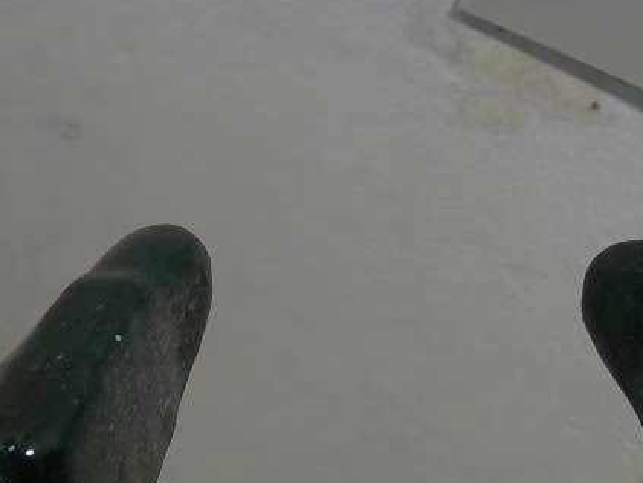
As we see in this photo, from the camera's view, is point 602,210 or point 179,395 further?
point 602,210

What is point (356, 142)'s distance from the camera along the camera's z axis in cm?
35.4

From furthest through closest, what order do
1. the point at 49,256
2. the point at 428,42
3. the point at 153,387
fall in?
the point at 49,256
the point at 428,42
the point at 153,387

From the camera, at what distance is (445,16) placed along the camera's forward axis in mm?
311

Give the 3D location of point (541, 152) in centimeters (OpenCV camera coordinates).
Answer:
(12.2, -4.9, 33.7)

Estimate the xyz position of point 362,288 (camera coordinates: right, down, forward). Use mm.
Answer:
(27, 29, 402)

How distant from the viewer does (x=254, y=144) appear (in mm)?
366

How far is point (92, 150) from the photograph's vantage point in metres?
0.387

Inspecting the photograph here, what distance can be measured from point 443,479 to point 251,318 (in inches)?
7.53

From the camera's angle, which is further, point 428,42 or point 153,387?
point 428,42

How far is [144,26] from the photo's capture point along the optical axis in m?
0.343

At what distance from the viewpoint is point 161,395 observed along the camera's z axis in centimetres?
8.3

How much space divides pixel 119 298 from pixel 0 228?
401 mm

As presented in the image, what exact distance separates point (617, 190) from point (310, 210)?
0.177 meters

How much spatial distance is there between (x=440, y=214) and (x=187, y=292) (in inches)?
11.49

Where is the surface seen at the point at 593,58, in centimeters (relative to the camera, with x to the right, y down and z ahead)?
(13.9, -9.3, 30.6)

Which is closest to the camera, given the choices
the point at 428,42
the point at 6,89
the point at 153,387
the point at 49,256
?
the point at 153,387

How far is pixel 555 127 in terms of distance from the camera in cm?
32.9

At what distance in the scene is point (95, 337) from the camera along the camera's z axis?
0.227 feet

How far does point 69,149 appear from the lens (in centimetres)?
38.9

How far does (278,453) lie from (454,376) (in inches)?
6.06

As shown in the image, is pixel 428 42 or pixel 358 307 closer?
pixel 428 42

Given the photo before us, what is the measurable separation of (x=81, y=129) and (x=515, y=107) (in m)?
0.254
